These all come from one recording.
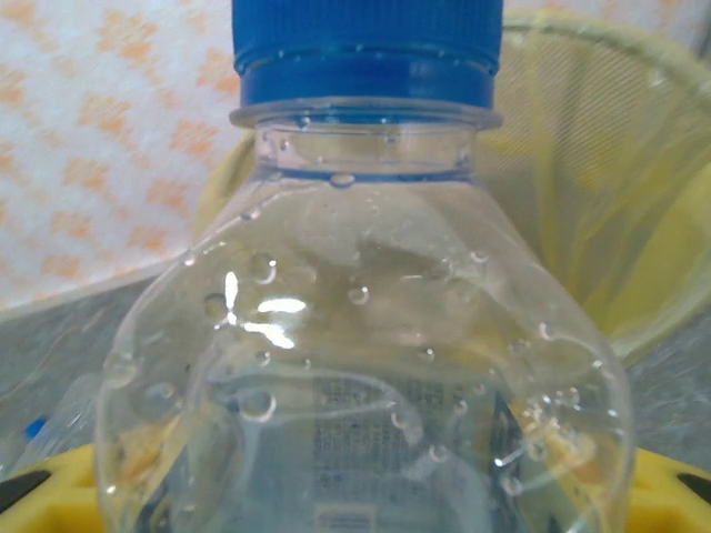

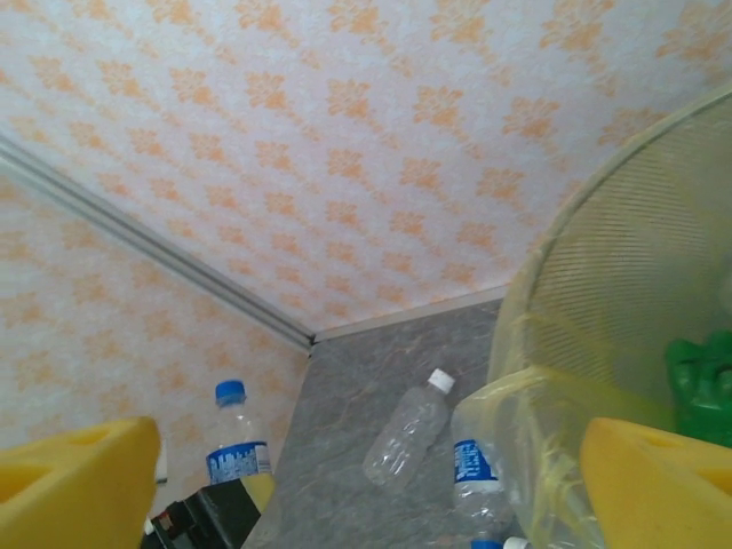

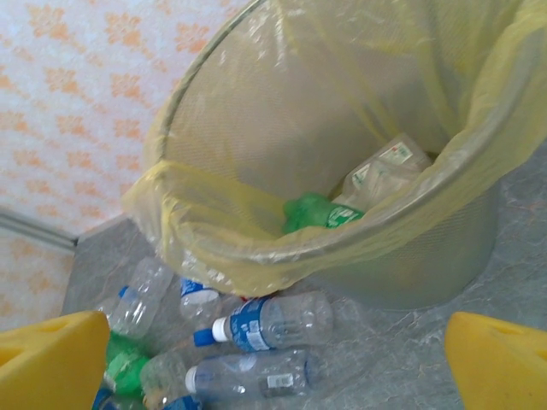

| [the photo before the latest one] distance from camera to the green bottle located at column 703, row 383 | 29.0 cm |
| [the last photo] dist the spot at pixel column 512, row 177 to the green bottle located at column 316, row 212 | 24.1 cm |
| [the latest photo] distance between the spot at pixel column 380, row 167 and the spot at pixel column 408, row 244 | 20.5 cm |
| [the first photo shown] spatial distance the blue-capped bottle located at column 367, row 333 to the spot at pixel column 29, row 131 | 55.7 cm |
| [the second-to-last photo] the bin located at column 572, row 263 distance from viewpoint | 26.3 cm |
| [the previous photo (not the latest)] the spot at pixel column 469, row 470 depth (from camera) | 46.8 cm |
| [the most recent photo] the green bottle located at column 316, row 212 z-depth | 35.3 cm |
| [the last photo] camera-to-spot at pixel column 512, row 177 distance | 38.9 cm |
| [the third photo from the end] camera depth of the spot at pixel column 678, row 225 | 19.1 cm |
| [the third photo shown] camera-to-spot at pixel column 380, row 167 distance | 39.6 cm |
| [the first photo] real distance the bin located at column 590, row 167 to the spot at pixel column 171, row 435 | 32.1 cm |
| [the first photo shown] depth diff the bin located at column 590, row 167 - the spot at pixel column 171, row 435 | 23.3 cm |
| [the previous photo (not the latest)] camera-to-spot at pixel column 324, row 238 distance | 69.4 cm |
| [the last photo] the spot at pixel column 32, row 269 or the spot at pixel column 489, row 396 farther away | The spot at pixel column 32, row 269 |
